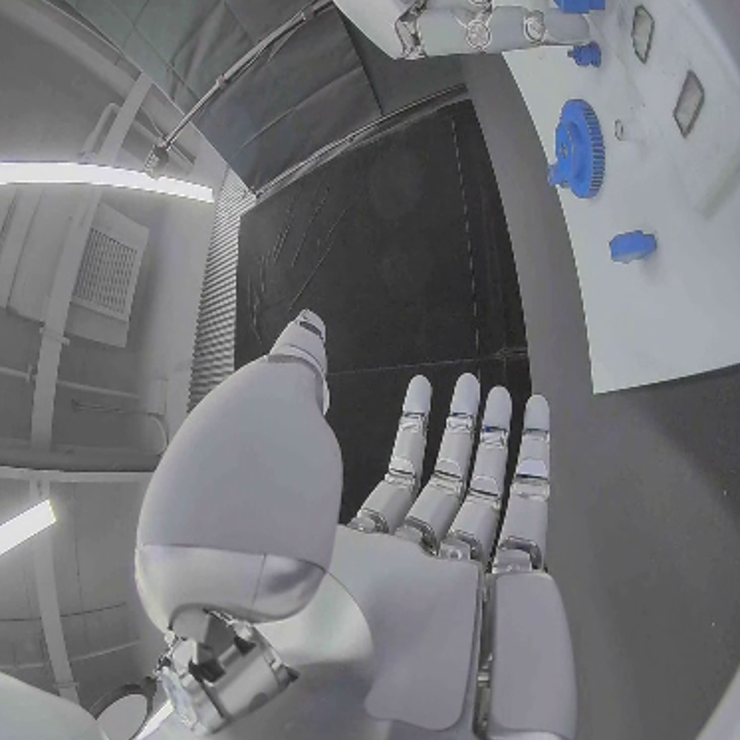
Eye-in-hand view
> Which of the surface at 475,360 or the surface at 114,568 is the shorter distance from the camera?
the surface at 475,360
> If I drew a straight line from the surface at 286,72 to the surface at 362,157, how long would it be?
44.8 cm
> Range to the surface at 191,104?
82.0 cm
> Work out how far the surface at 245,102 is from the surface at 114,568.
280.8 cm
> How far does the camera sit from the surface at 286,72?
83.4 cm
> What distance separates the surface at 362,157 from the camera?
98.9 cm
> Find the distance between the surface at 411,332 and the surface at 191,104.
126.1 cm
